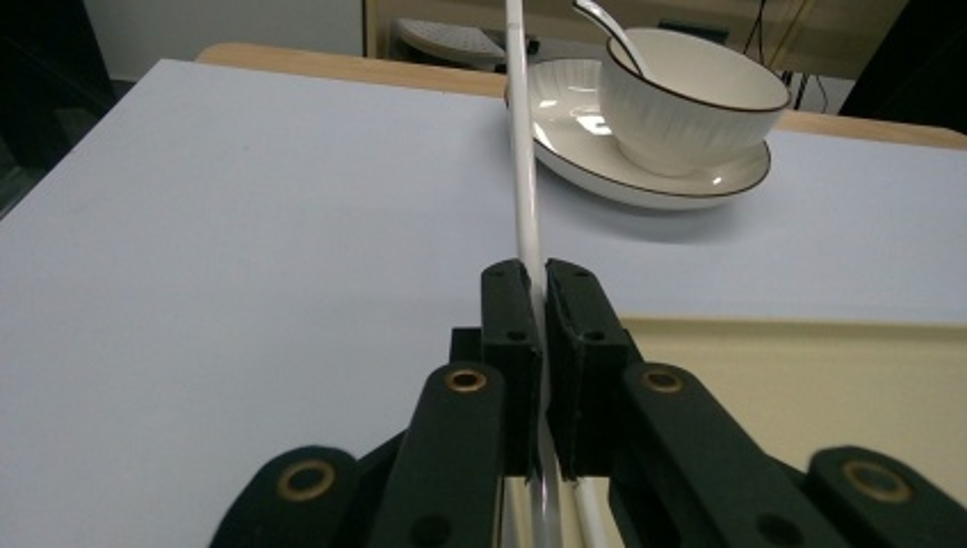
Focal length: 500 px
Is the white bowl at (689,119) narrower than 6in or not? (yes/no)
Answer:
Yes
Does the white bowl at (689,119) need to be pushed right or left to be horizontally centred in the photo?
Answer:
left
Could you work out how the spoon at (630,49) must move to reach the white bowl at (689,119), in terms of the camera's left/right, up/down and forward/back? Report lengths in inches. No need to be exact. Positive means left and down and forward.
Answer:
[-1, 2, -2]
Considering the location of the saucer at (559,119), what displacement along the camera's left/right, up/down and forward/back would the spoon at (630,49) need to reach it? Report lengths in inches. No need to be exact. Positive means left and down and forward.
Answer:
[1, 1, 2]
